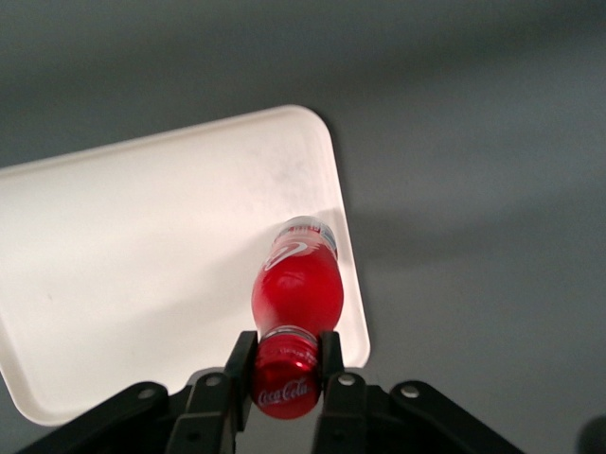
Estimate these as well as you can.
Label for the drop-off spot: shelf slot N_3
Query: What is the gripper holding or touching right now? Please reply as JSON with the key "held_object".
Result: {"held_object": "Coca-Cola bottle"}
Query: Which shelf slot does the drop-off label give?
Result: Shelf slot N_3
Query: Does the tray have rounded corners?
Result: Yes, the tray's corners are rounded.
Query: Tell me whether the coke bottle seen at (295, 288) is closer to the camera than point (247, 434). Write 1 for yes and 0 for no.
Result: 1
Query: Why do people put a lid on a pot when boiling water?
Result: A lid traps heat and steam, so the water boils faster.
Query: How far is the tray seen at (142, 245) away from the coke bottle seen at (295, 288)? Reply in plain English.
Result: A string stretched from the tray seen at (142, 245) to the coke bottle seen at (295, 288) would measure 22.9cm.
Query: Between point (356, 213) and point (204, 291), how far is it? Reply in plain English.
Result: Point (356, 213) lies at a distance from point (204, 291) of about 16.6cm.
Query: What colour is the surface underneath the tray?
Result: The surface under the tray is grey.
